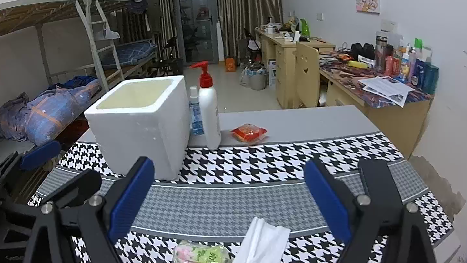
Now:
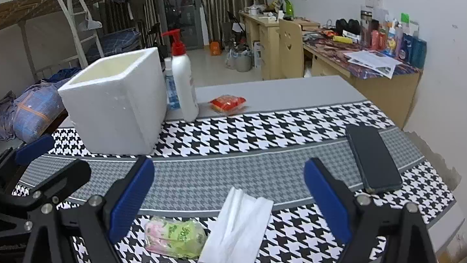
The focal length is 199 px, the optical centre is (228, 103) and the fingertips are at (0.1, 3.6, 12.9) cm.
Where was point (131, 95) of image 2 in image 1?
[161, 126]
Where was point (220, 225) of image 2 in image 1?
[244, 250]
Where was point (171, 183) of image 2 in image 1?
[197, 210]
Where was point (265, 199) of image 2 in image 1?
[283, 227]
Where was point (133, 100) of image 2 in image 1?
[163, 131]
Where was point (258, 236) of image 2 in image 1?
[276, 260]
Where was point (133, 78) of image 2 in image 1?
[164, 110]
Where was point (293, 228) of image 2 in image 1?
[306, 253]
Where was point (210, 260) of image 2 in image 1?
out of view
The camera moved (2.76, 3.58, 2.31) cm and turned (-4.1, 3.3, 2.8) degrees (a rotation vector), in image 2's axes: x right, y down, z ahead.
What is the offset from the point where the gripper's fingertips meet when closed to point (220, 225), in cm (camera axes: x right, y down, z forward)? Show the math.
In image 1: (244, 250)
Lens distortion: too large to triangulate
Estimated depth ≈ 20.8 cm
Right of the camera ≈ -1.0 cm
Down from the camera ≈ 14.7 cm
Offset = (right, down, depth) − fingertips = (-1.0, 14.7, 20.8) − (0.1, 3.6, 12.9) = (-1.1, 11.1, 7.9) cm
Between the fingers? no
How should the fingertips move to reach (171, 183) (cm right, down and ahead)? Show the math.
In image 1: (197, 210)
Lens distortion: too large to triangulate
Estimated depth ≈ 29.0 cm
Right of the camera ≈ -9.1 cm
Down from the camera ≈ 12.7 cm
Offset = (right, down, depth) − fingertips = (-9.1, 12.7, 29.0) − (0.1, 3.6, 12.9) = (-9.2, 9.1, 16.1) cm
Between the fingers? no
